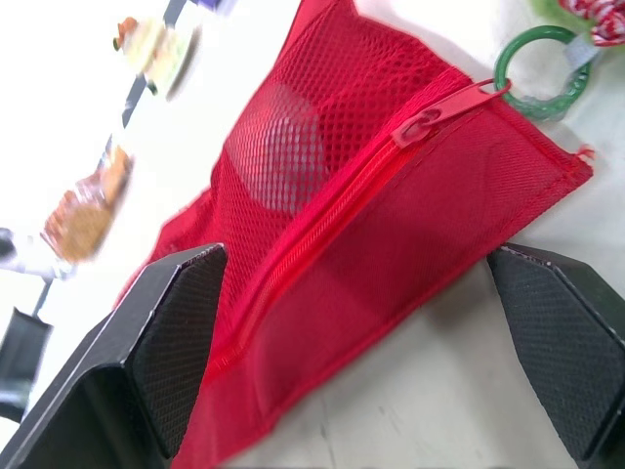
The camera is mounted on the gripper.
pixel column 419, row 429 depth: 3.8 in
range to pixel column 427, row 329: 4.1 in
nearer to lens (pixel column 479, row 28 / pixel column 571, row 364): pixel column 571, row 364
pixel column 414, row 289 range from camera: 3.9 in
